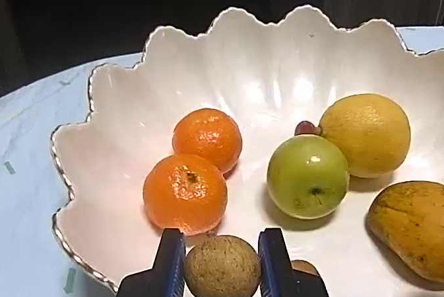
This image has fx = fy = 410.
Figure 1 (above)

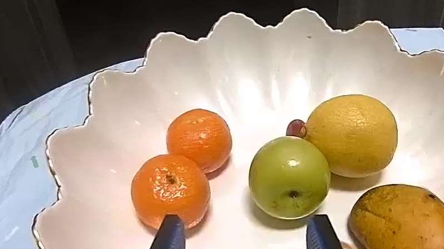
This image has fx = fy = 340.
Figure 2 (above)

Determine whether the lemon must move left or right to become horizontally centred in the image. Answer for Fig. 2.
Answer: left
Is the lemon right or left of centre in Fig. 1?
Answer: right
